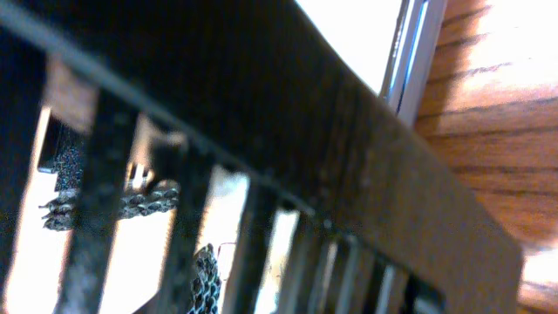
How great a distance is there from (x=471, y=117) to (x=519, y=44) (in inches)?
0.70

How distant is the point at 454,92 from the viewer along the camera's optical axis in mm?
72

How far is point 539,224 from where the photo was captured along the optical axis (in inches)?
2.40

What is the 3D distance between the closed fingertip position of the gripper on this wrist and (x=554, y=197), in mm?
73

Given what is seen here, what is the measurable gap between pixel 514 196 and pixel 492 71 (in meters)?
0.03

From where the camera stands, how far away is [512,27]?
2.51 inches

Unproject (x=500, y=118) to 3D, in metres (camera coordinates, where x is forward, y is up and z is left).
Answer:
(0.065, 0.009, -0.052)

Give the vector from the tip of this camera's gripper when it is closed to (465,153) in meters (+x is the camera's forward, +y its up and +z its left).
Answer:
(-0.024, 0.035, -0.048)

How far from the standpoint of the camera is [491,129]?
67mm

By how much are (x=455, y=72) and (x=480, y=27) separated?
11mm

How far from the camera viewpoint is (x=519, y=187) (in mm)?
63

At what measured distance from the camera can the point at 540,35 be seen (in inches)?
2.38

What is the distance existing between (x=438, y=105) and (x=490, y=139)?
15mm

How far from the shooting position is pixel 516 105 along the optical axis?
0.208 ft

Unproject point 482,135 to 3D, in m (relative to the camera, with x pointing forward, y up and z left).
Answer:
(0.068, 0.005, -0.050)

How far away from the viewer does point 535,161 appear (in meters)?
0.06

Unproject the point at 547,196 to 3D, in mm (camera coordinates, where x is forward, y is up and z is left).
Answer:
(60, -9, -58)

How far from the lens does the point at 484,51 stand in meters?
0.07
